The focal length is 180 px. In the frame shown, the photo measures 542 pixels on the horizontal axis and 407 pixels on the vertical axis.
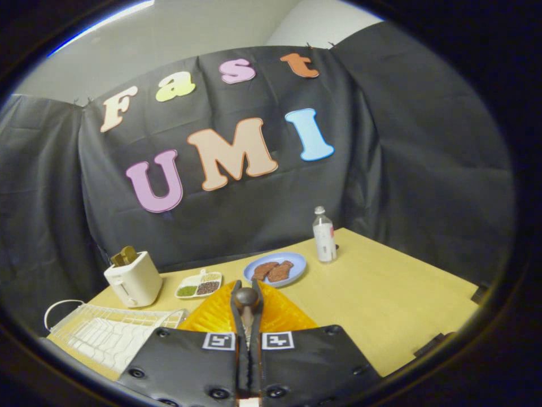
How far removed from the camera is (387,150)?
799 mm

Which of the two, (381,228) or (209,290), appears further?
(381,228)

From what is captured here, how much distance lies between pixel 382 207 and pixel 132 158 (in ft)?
4.22

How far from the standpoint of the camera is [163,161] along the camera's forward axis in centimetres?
74.2

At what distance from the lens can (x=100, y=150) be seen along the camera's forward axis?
0.66m

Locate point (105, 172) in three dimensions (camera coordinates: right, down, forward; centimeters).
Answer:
(-86.9, -20.6, 67.6)

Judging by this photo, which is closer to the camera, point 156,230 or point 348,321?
point 348,321

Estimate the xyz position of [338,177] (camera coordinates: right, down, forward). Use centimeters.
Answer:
(30.7, -13.4, 79.3)

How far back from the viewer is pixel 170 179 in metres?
0.75

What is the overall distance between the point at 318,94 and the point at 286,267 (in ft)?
3.07

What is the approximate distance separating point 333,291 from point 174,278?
1.906 feet

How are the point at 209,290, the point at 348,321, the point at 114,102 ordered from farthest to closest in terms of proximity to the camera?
the point at 114,102, the point at 209,290, the point at 348,321

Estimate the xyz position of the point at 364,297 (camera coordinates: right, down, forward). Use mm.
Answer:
(213, 230, 317)

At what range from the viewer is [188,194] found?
0.77 m

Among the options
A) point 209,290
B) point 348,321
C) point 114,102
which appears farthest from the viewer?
point 114,102

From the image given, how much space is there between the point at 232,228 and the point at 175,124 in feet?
2.12

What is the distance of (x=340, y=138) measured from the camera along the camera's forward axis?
78.9cm

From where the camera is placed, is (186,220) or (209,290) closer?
(209,290)

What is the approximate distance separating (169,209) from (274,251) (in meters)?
0.53

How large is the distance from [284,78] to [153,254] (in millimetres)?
1269

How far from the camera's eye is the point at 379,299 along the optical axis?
0.963ft

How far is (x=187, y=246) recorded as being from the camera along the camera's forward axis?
79.4 centimetres

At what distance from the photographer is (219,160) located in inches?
30.46
